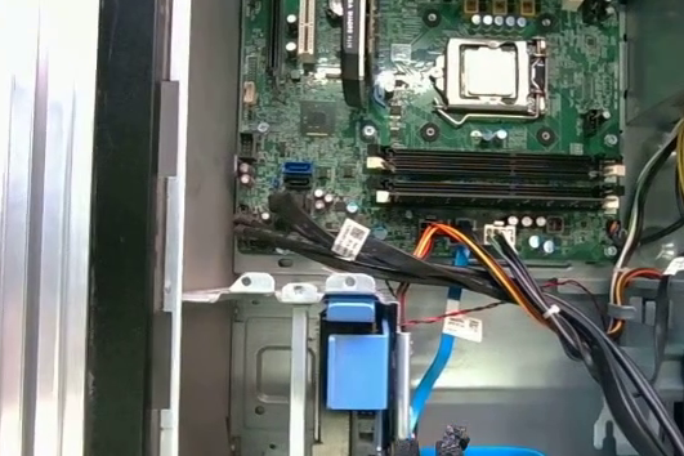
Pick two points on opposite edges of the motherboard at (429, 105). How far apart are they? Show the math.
Actual size ≈ 24.3 cm
Endpoints: (241, 105), (618, 105)
Size in the image = 618 - 241 = 377 px
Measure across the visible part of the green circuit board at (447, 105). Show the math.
Actual size ≈ 24.3 cm
Endpoints: (241, 105), (618, 105)
Size in the image = 618 - 241 = 377 px
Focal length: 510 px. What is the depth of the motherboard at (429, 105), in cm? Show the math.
Depth = focal length × actual size / size in the image = 510 × 24.3 / 377 = 32.9 cm
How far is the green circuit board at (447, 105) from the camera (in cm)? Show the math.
Depth = focal length × actual size / size in the image = 510 × 24.3 / 377 = 32.9 cm
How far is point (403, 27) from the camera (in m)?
0.33
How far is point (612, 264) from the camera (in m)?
0.34
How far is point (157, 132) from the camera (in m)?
0.17
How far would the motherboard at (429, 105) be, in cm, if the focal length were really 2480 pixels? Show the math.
Depth = focal length × actual size / size in the image = 2480 × 24.3 / 377 = 159.9 cm
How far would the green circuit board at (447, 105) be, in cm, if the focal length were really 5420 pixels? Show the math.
Depth = focal length × actual size / size in the image = 5420 × 24.3 / 377 = 349.4 cm
